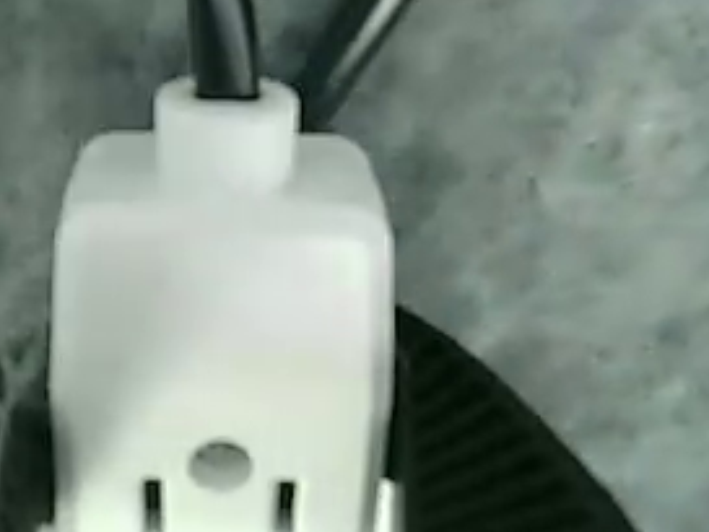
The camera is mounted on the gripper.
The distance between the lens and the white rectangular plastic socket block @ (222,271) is 102 mm.
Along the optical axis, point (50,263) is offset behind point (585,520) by 22 mm.
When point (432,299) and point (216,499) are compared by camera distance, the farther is point (432,299).
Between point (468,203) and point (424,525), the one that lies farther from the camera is point (468,203).
